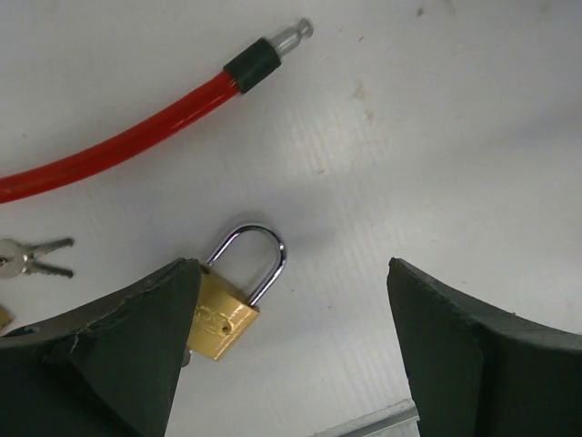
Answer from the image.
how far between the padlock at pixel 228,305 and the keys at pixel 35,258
0.111 metres
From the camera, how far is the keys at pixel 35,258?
0.196 metres
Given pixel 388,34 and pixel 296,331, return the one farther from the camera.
Pixel 296,331
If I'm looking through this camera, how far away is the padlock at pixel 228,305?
0.198 metres
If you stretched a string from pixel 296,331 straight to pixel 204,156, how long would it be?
0.120 metres
